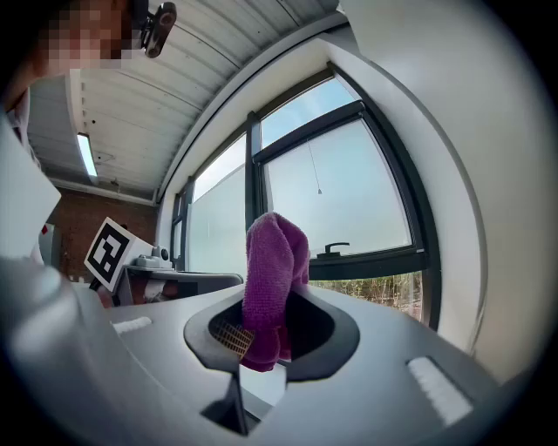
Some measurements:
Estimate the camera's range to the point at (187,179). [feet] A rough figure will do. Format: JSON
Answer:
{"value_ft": 8}
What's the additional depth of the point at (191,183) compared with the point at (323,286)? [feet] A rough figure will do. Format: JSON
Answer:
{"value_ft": 5}
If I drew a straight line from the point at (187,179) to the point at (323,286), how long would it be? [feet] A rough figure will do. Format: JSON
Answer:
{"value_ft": 10}
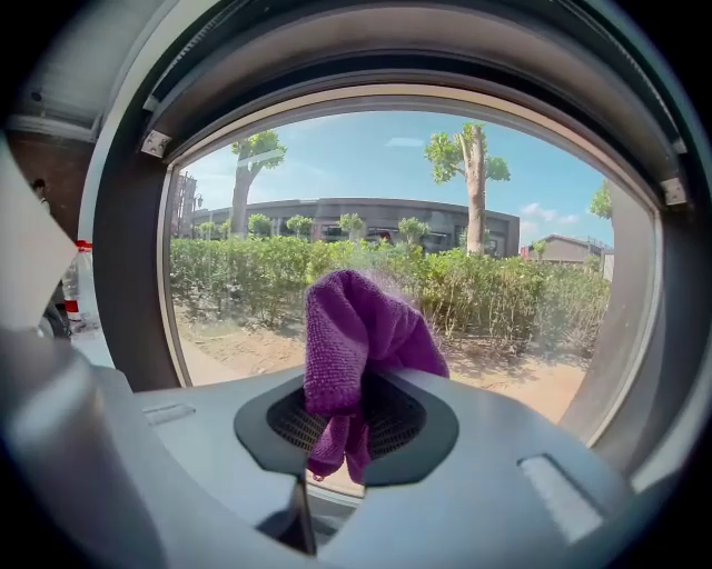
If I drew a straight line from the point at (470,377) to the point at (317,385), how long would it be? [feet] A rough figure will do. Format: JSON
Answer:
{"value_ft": 4}
